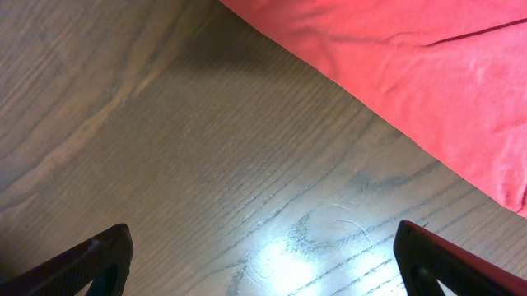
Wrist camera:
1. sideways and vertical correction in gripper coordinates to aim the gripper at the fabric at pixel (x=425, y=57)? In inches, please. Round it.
You'd move 5 inches right and 2 inches up.
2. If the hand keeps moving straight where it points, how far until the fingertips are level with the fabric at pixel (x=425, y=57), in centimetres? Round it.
15 centimetres.
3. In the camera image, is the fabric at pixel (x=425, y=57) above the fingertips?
Yes.
